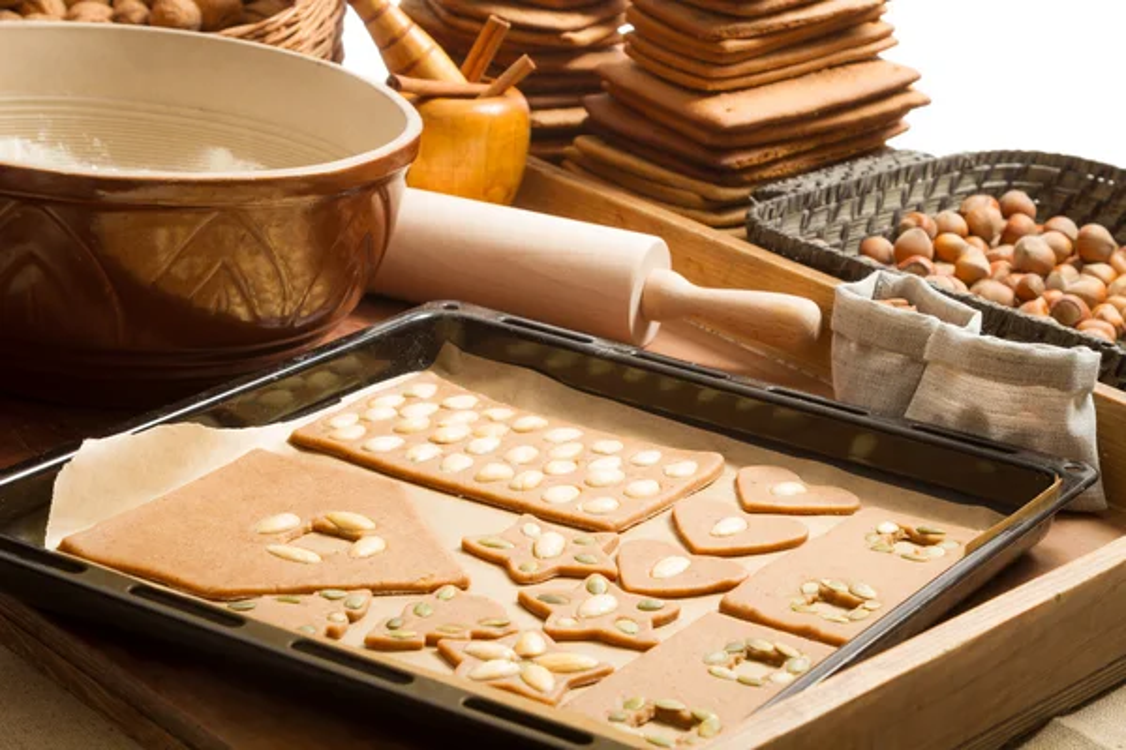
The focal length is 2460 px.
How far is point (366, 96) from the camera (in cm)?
143.8
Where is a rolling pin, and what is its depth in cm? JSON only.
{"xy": [565, 274], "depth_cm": 148.5}
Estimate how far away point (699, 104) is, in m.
1.648
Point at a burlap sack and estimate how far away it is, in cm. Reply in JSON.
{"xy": [1014, 396], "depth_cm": 132.2}
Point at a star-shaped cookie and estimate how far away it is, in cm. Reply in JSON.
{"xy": [524, 664], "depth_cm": 111.1}
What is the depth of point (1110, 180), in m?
1.705
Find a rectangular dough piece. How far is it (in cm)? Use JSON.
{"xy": [509, 456], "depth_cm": 129.5}
